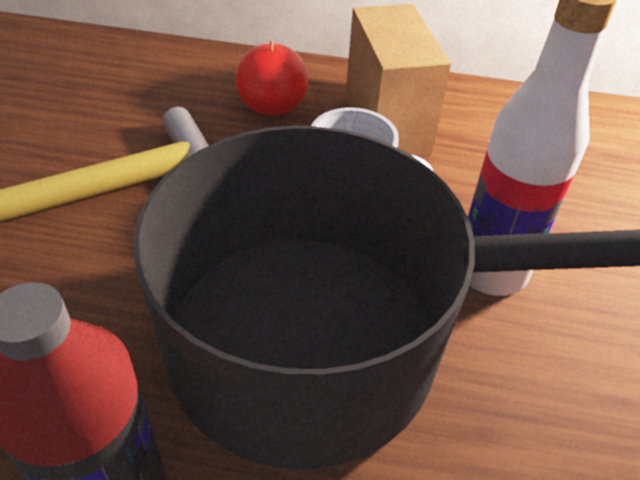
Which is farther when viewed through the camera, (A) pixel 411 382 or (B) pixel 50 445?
(A) pixel 411 382

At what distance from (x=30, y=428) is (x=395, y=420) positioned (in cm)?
20.9

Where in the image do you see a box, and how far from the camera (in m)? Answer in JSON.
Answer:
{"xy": [397, 72], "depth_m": 0.543}

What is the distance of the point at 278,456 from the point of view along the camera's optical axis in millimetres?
392

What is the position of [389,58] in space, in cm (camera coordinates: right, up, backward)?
(5.9, 15.3, -54.8)

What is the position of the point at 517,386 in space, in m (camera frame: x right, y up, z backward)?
(0.137, -0.101, -0.451)

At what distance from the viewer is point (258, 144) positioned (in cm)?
45.4

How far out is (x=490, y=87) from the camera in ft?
2.308

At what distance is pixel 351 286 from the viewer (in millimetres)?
500

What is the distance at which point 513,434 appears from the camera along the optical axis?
0.426 meters

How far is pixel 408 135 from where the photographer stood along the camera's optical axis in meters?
0.596

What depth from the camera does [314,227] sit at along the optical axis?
1.708 feet

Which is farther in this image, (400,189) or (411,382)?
(400,189)

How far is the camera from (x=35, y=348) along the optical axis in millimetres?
259

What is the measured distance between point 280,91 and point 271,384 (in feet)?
1.161

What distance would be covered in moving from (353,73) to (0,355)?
1.471 ft

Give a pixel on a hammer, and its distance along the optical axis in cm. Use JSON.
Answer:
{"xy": [106, 172], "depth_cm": 54.9}

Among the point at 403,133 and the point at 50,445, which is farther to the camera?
the point at 403,133

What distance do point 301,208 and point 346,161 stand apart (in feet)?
0.197
